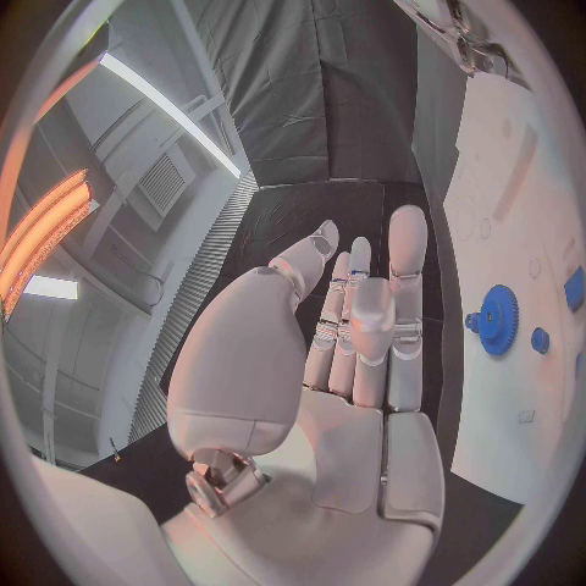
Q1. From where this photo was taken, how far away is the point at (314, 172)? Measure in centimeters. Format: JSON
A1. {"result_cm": 110.3}

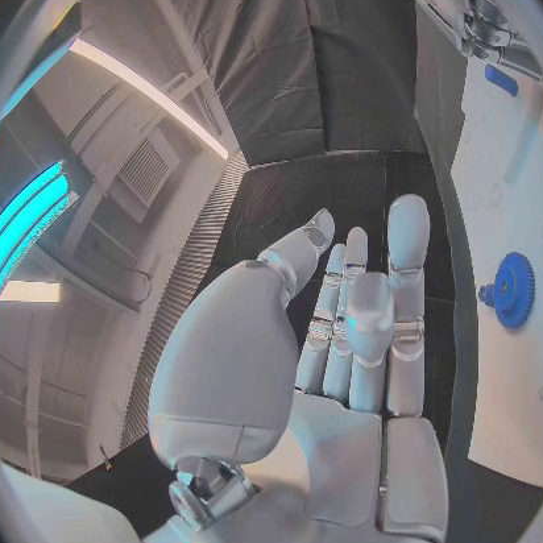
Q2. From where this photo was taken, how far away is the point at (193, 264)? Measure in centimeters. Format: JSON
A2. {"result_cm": 132.9}

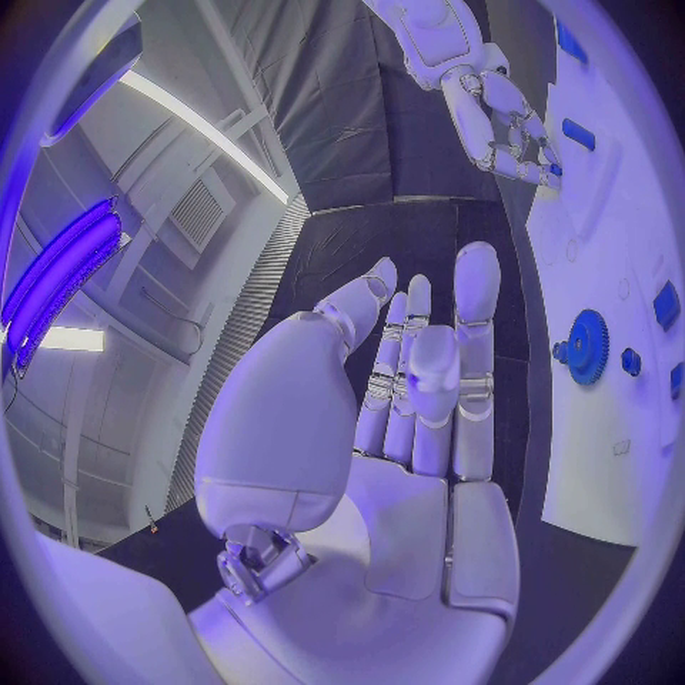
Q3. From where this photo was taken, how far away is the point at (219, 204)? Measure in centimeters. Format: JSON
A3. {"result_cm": 153.1}

